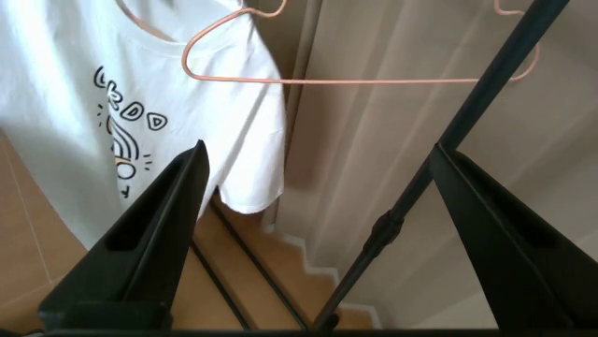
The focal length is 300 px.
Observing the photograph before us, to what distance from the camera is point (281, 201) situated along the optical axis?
49.05 inches

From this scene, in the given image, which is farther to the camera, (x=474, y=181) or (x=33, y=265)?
(x=33, y=265)

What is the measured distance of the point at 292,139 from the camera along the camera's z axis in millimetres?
1006

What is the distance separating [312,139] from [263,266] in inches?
22.79

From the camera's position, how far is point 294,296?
3.798 feet

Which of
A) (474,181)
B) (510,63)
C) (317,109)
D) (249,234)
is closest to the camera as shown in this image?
(474,181)

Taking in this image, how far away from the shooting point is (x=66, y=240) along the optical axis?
1.097 meters

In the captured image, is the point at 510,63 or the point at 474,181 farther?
the point at 510,63

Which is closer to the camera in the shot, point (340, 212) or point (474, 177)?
point (474, 177)

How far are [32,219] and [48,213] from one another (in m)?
0.050

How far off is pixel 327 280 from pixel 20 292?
1056 mm

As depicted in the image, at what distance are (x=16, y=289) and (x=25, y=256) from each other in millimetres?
117

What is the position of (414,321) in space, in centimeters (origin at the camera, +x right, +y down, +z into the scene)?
(43.0, 55.8, 108.7)

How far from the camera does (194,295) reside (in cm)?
108.9

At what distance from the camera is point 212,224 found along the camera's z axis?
50.94 inches

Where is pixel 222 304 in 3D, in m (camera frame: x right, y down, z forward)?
(-0.268, 0.493, 1.084)

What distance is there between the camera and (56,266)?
40.53 inches

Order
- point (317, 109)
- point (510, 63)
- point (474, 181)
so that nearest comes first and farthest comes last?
1. point (474, 181)
2. point (510, 63)
3. point (317, 109)

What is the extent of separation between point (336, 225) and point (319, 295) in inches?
12.51

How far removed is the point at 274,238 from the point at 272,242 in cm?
2.4

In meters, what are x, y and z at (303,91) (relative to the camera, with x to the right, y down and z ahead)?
(0.018, -0.221, 0.861)

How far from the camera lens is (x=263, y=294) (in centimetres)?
113.6

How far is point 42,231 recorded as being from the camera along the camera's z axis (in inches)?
43.04
